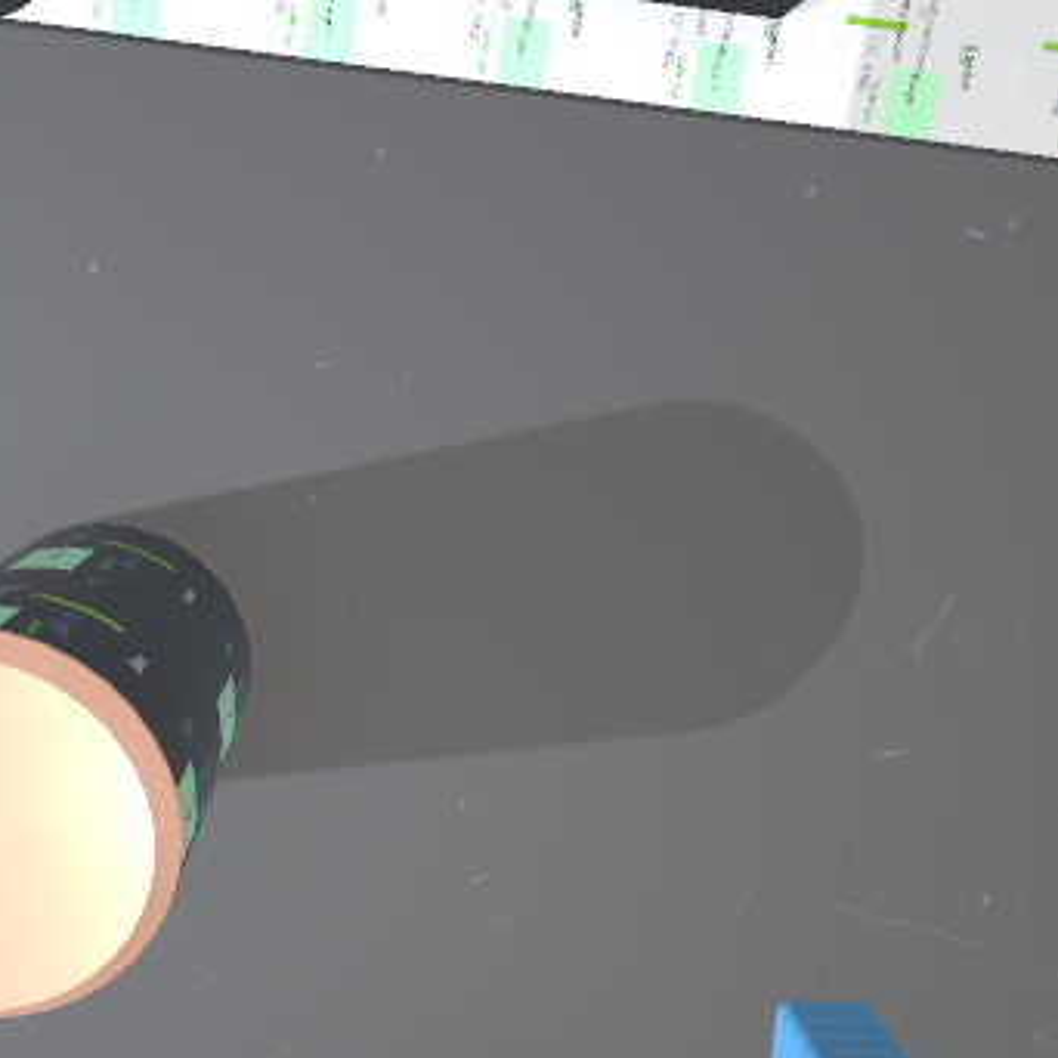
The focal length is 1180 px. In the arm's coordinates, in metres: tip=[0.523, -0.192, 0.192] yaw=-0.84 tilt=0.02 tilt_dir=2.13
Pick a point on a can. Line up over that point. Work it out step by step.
Can: at (13, 771)
Going straight down, the gripper lands at: (385, 623)
Gap right in the image ≈ -0.062 m
Gap up in the image ≈ 0.003 m
Image right, in the arm's axes = (cos(yaw), sin(yaw)) = (cos(-0.84), sin(-0.84)) = (0.667, -0.745)
Image up, in the arm's axes = (-sin(yaw), cos(yaw)) = (0.745, 0.667)
Move = gap right × image right + gap up × image up = -0.062 × (0.667, -0.745) + 0.003 × (0.745, 0.667) = (-0.039, 0.048) m
New position = tip + move = (0.523, -0.192) + (-0.039, 0.048) = (0.484, -0.144) m
Distance to move = √((-0.039)² + 0.048²) = 0.062 m
Lined up already (within 0.02 m)? 0.062 ≥ 0.02, so no
